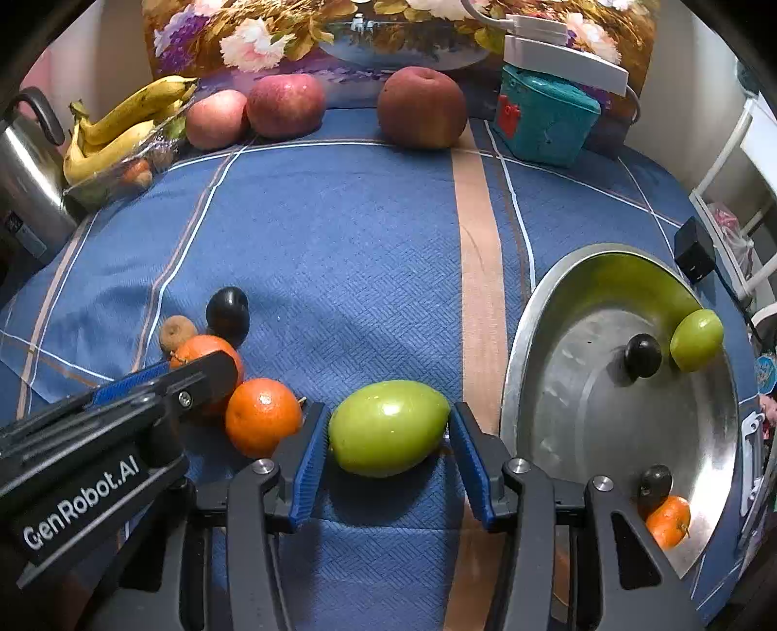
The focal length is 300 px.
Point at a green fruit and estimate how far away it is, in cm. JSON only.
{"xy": [387, 425], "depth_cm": 10.6}
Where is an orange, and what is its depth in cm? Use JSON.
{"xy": [262, 410], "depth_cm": 11.1}
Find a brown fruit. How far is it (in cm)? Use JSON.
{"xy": [422, 106], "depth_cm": 17.6}
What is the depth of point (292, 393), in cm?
12.7
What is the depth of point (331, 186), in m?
0.196
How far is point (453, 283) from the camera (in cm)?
16.3
